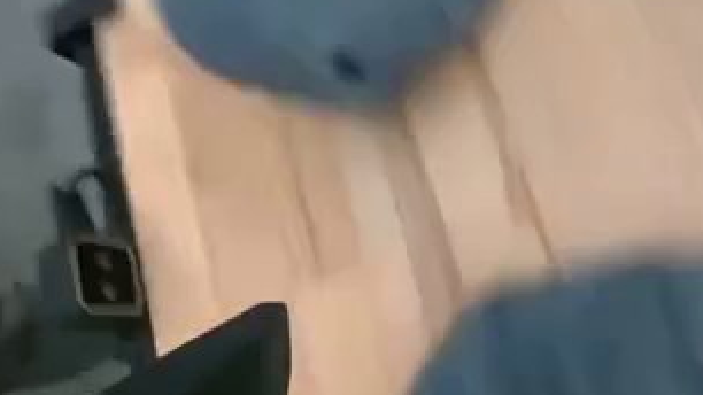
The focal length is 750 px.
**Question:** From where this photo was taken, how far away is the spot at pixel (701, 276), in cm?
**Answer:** 28.6 cm

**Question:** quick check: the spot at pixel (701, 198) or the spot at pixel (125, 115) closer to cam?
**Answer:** The spot at pixel (701, 198)

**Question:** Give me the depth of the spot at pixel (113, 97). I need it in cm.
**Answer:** 48.8 cm

